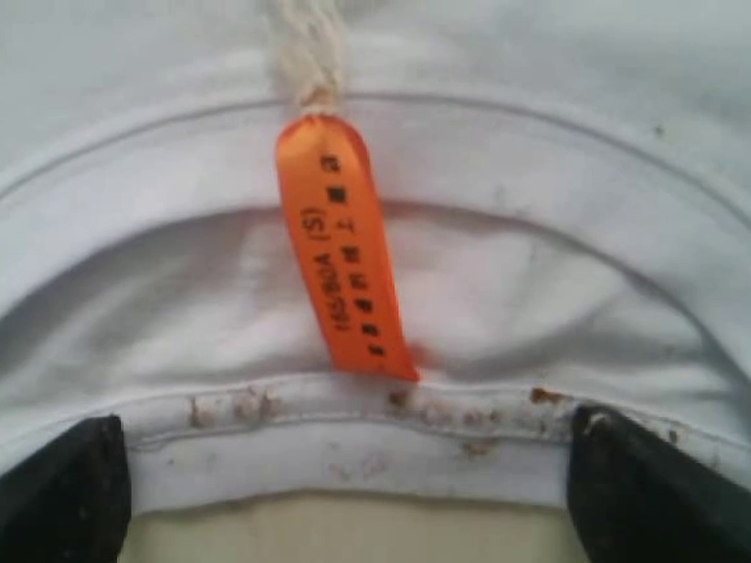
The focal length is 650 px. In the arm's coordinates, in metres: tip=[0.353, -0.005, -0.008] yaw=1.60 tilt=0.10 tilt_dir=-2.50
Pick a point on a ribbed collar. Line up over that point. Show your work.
Ribbed collar: at (355, 454)
Going straight down, the gripper lands at: (349, 445)
Gap right in the picture ≈ 0.001 m
Gap up in the picture ≈ -0.002 m
Picture right, in the arm's axes = (cos(yaw), sin(yaw)) = (cos(1.60), sin(1.60)) = (-0.029, 1.000)
Picture up, in the arm's axes = (-sin(yaw), cos(yaw)) = (-1.000, -0.029)
Move = gap right × picture right + gap up × picture up = 0.001 × (-0.029, 1.000) + (-0.002) × (-1.000, -0.029) = (0.002, 0.001) m
New position = tip + move = (0.353, -0.005) + (0.002, 0.001) = (0.355, -0.004) m
Length of the move = √(0.002² + 0.001²) = 0.002 m
Lined up before the move (within 0.02 m)? 0.002 < 0.02, so yes
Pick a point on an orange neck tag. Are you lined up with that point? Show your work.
Orange neck tag: at (342, 251)
Going straight down, the gripper lands at: (349, 445)
Gap right in the picture ≈ -0.001 m
Gap up in the picture ≈ 0.041 m
Picture right, in the arm's axes = (cos(yaw), sin(yaw)) = (cos(1.60), sin(1.60)) = (-0.029, 1.000)
Picture up, in the arm's axes = (-sin(yaw), cos(yaw)) = (-1.000, -0.029)
Move = gap right × picture right + gap up × picture up = -0.001 × (-0.029, 1.000) + 0.041 × (-1.000, -0.029) = (-0.041, -0.002) m
New position = tip + move = (0.353, -0.005) + (-0.041, -0.002) = (0.312, -0.007) m
Length of the move = √((-0.041)² + (-0.002)²) = 0.041 m
Lined up (within 0.02 m)? 0.041 ≥ 0.02, so no
